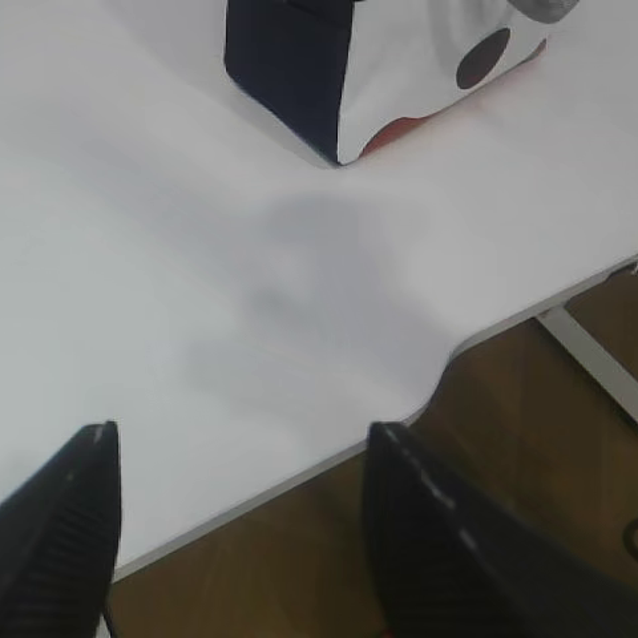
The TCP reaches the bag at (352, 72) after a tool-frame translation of 7.0 cm to the right, 6.2 cm up and 33.3 cm forward.
